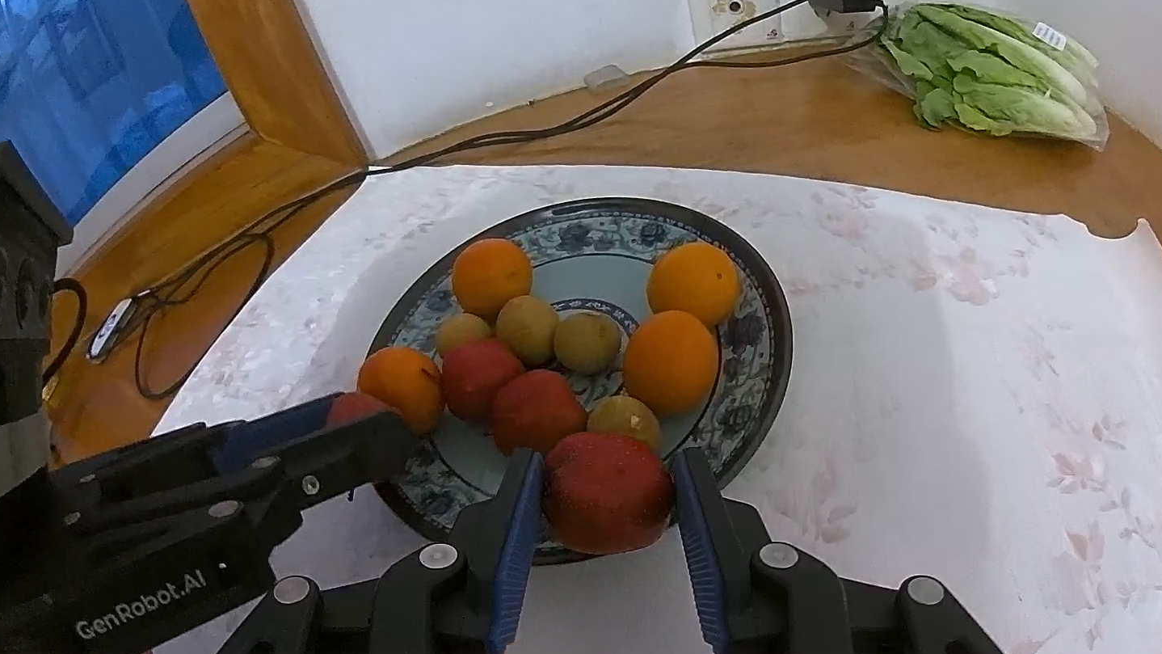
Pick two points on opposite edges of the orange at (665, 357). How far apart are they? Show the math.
Physical size ≈ 3.1 cm
Endpoints: (633, 334), (709, 390)
Size in pixels = √((709 - 633)² + (390 - 334)²) = 94 px
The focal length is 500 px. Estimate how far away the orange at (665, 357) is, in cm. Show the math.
Depth = focal length · physical size / size in pixels = 500 · 3.1 / 94 = 16.5 cm
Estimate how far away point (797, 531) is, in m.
0.141
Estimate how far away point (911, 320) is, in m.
0.181
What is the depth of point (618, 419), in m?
0.151
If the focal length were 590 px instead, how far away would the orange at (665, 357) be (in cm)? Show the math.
Depth = focal length · physical size / size in pixels = 590 · 3.1 / 94 = 19.5 cm
